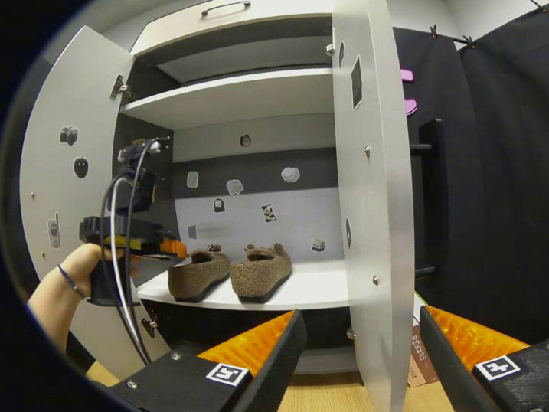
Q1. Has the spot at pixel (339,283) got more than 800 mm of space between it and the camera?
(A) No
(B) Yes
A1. (A) No

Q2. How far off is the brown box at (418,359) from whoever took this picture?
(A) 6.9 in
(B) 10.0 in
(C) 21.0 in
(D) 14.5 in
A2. (D) 14.5 in

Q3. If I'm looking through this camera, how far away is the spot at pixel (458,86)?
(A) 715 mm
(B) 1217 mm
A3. (A) 715 mm

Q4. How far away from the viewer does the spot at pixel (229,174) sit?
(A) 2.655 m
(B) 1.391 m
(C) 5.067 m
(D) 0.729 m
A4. (D) 0.729 m

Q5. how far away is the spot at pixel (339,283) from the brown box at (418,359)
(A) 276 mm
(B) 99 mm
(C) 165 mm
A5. (A) 276 mm

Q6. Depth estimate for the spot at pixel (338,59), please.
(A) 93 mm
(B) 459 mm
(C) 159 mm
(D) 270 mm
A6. (D) 270 mm

